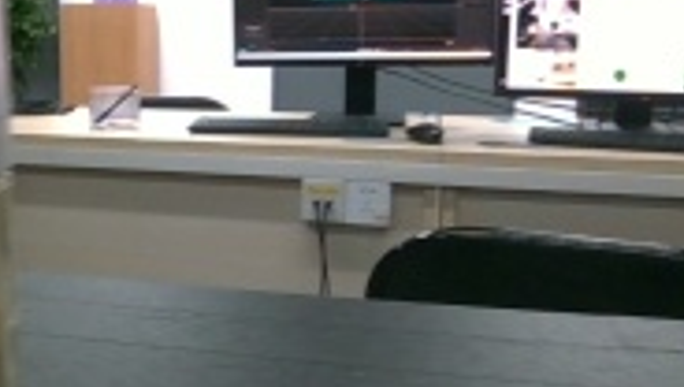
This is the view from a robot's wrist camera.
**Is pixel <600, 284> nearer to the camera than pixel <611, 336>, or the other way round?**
Pixel <611, 336>, by the look of it.

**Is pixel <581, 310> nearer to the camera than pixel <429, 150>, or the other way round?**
Pixel <581, 310>, by the look of it.

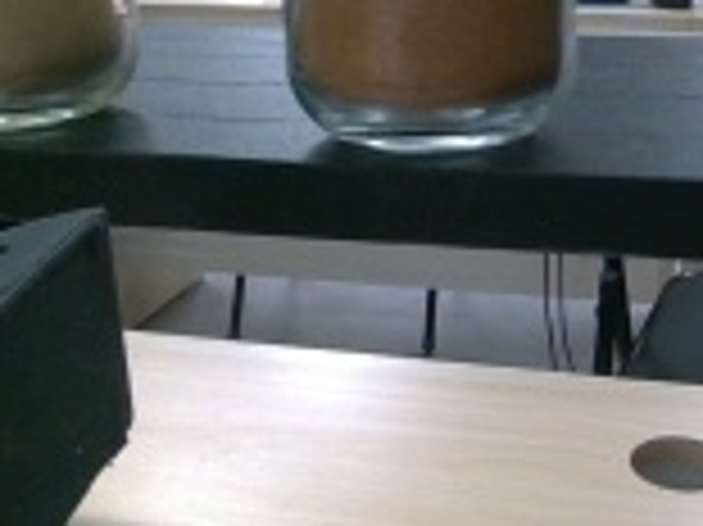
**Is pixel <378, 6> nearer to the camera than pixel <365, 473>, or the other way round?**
Pixel <378, 6>, by the look of it.

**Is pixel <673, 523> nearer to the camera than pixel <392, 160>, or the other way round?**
Pixel <392, 160>, by the look of it.

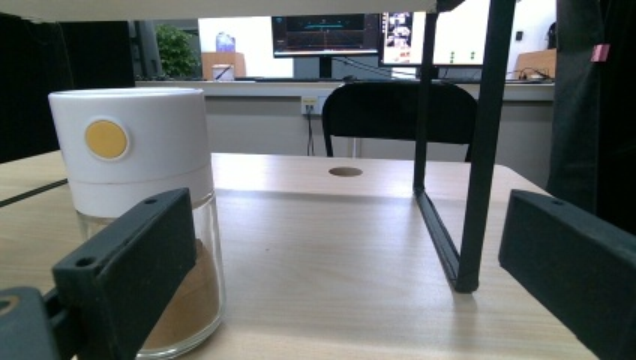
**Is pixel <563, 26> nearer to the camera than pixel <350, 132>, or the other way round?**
Pixel <350, 132>, by the look of it.

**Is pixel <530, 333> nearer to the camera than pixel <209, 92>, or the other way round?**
Pixel <530, 333>, by the look of it.

